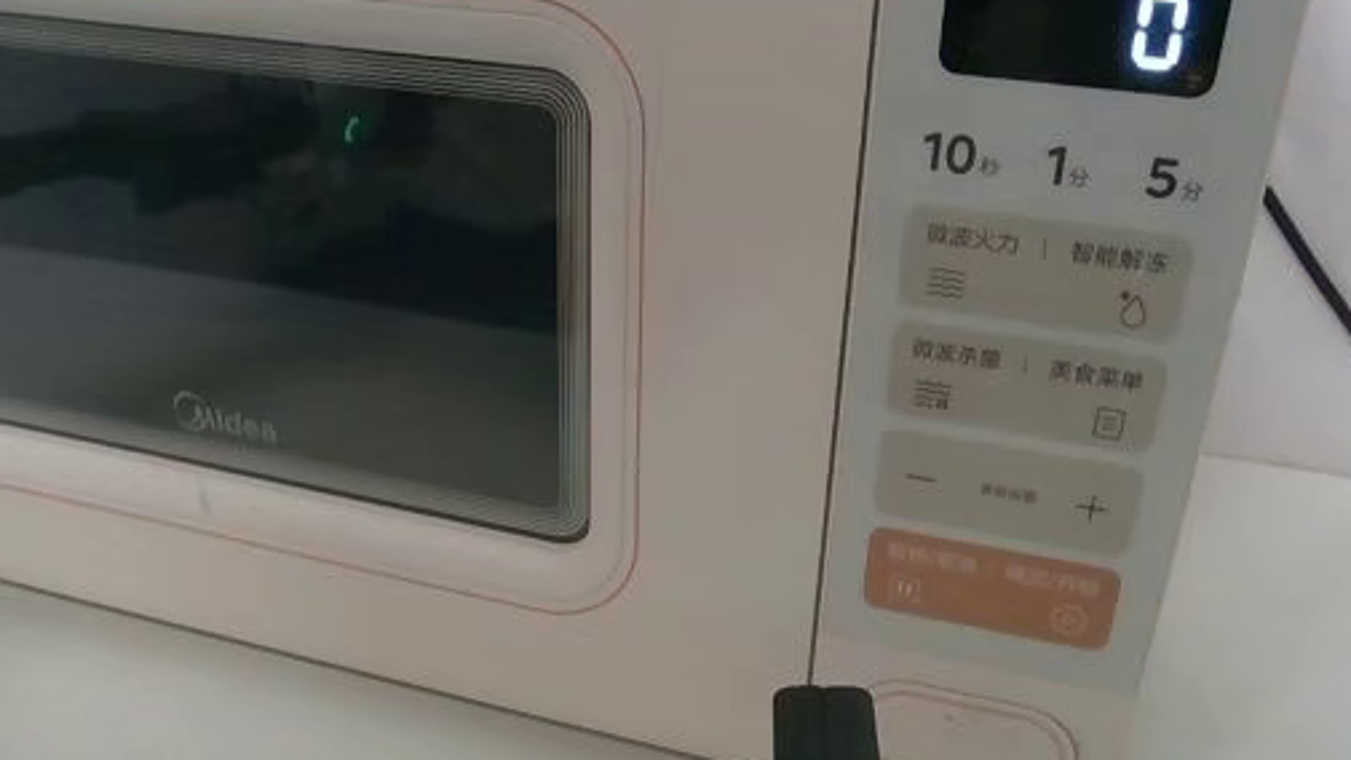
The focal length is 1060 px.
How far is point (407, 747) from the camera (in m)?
0.316
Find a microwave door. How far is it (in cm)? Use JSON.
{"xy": [319, 239], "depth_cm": 27.6}
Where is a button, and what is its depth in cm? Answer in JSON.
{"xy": [972, 739], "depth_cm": 27.3}
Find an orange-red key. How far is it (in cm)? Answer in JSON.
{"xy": [991, 587], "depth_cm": 25.5}
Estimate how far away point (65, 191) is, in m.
0.293
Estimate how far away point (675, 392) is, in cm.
25.9
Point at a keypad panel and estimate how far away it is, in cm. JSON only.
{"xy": [1039, 239], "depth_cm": 22.2}
